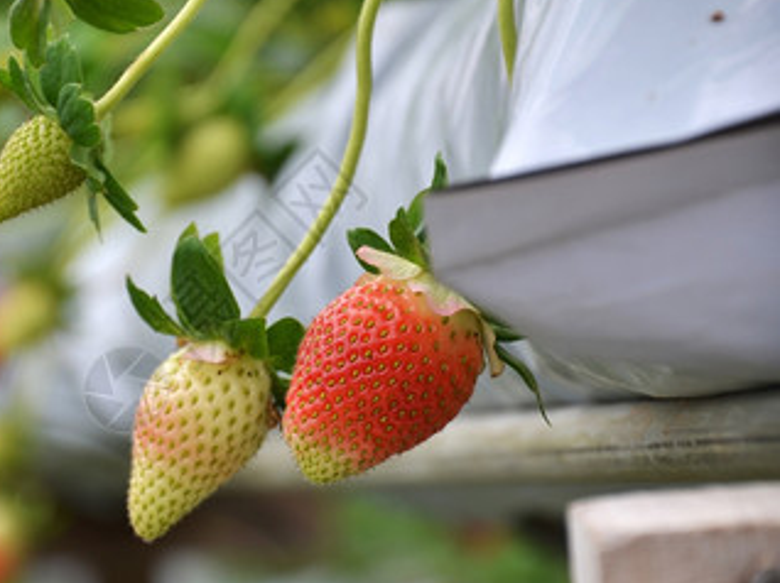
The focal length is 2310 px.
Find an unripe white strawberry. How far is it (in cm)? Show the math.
Position in the image: (195, 432)
Endpoints: (136, 532), (239, 353)
Apparent size = √((239 − 136)² + (532 − 353)²) = 207 px
True size ≈ 3.5 cm
Depth = focal length × true size ÷ apparent size = 2310 × 3.5 ÷ 207 = 39.1 cm
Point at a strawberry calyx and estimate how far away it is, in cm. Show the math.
Position in the image: (432, 290)
Endpoints: (391, 221), (548, 420)
Apparent size = √((548 − 391)² + (420 − 221)²) = 253 px
True size ≈ 4.1 cm
Depth = focal length × true size ÷ apparent size = 2310 × 4.1 ÷ 253 = 37.4 cm
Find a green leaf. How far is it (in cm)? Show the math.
Position in the image: (202, 287)
Endpoints: (185, 236), (217, 331)
Apparent size = √((217 − 185)² + (331 − 236)²) = 100 px
True size ≈ 1.7 cm
Depth = focal length × true size ÷ apparent size = 2310 × 1.7 ÷ 100 = 39.3 cm
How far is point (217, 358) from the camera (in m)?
0.394
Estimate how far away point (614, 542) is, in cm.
37.0
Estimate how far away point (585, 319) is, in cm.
33.9
